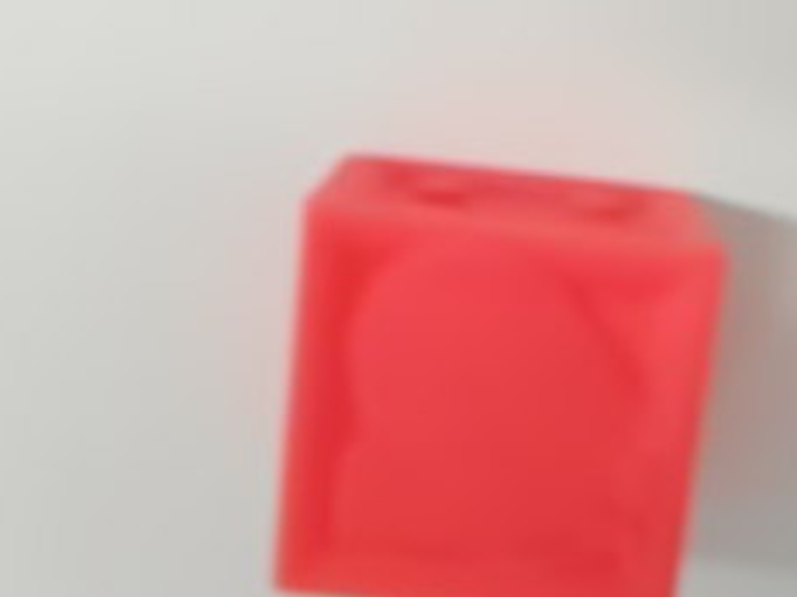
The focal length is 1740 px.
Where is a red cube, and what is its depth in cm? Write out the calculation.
Location: (505, 353)
Edge pixels: (299, 369), (697, 413)
Apparent size = sqrt((697 - 299)**2 + (413 - 369)**2) = 400 px
True size ~ 5.2 cm
Distance = focal length * true size / apparent size = 1740 * 5.2 / 400 = 22.6 cm
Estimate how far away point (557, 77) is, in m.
0.26
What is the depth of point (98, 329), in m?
0.27
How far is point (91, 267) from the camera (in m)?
0.27
